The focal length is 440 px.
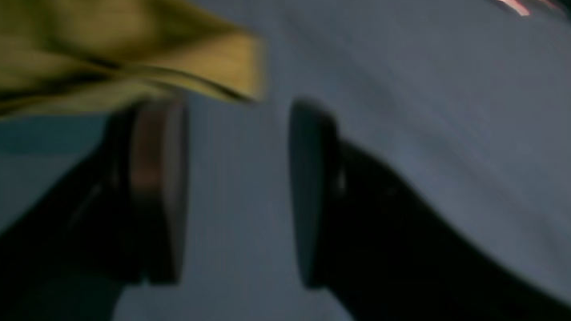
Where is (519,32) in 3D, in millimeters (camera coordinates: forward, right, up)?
(375, 188, 105)

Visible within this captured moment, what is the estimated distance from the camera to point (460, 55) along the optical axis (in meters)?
0.352

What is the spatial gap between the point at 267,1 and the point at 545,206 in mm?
240

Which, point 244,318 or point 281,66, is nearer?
point 244,318

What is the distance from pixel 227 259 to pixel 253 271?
0.054 ft

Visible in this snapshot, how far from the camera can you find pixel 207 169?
26.8cm

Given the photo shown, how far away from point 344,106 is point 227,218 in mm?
116

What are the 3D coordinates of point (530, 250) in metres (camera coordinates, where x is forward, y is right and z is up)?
(0.297, 0.152, -0.056)

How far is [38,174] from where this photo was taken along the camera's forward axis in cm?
24.4

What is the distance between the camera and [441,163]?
1.013 ft

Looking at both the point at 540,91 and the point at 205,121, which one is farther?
the point at 540,91

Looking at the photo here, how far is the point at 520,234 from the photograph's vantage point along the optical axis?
301 mm

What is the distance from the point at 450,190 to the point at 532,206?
5.7 cm

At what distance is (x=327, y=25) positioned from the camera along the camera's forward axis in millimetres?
336

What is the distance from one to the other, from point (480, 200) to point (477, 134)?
5.0 centimetres

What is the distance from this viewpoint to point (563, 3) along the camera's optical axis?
1.316 ft

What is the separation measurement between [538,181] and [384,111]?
114 mm

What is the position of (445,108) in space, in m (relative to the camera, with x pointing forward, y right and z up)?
(0.328, 0.113, 0.038)

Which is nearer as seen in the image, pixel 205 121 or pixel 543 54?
pixel 205 121

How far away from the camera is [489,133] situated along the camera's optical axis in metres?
0.328

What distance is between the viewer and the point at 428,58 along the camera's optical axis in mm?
345
